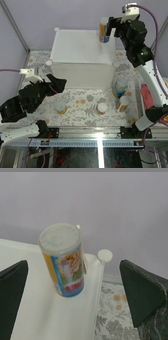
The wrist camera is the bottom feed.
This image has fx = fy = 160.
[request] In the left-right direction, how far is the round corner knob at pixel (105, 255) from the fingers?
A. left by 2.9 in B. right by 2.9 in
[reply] B.
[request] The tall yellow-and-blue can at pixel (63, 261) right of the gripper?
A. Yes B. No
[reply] B.
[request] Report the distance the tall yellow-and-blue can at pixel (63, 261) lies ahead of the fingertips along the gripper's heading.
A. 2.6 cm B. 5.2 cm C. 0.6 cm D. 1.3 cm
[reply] B.
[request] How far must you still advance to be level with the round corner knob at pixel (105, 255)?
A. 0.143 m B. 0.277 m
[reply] A.
